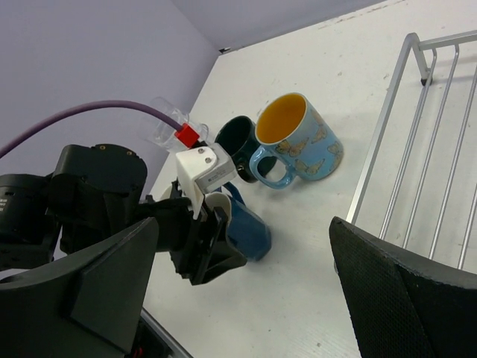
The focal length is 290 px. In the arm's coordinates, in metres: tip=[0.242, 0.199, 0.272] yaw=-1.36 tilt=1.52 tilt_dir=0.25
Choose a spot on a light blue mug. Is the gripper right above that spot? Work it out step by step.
Light blue mug: pixel (298, 142)
Going straight down, the gripper lands at: (398, 310)
Error right in the image ~ -0.039 m
Error up in the image ~ 0.195 m
Image right, in the arm's axes = (cos(yaw), sin(yaw)) = (cos(-1.36), sin(-1.36)) = (0.209, -0.978)
Image up, in the arm's axes = (-sin(yaw), cos(yaw)) = (0.978, 0.209)
Move = error right * image right + error up * image up = -0.039 * (0.209, -0.978) + 0.195 * (0.978, 0.209) = (0.183, 0.079) m
Goal = tip + move = (0.242, 0.199) + (0.183, 0.079) = (0.425, 0.278) m
Distance to move = sqrt(0.183**2 + 0.079**2) = 0.199 m
Lined up (within 0.02 m)? 0.199 >= 0.02, so no
